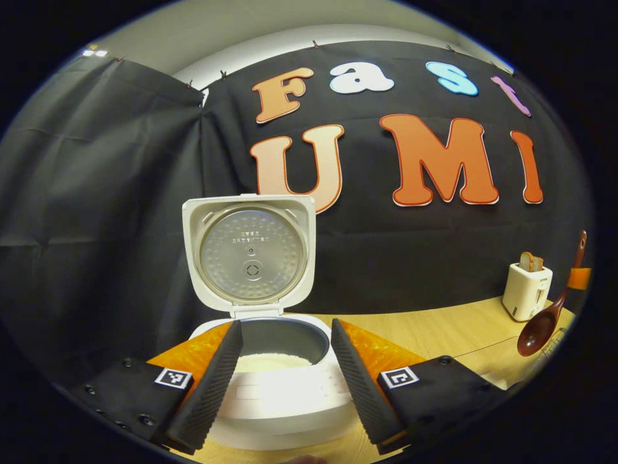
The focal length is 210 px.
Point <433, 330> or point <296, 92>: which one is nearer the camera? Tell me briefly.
Point <433, 330> is nearer.
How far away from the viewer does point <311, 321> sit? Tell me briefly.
Point <311, 321> sits about 36.7 centimeters away.
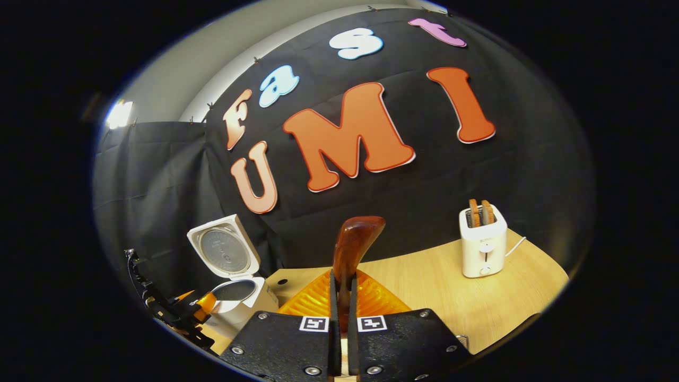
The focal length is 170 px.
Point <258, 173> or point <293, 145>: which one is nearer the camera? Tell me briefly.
Point <293, 145> is nearer.
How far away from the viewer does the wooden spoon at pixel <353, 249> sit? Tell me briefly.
The wooden spoon at pixel <353, 249> sits about 10.6 centimeters away.
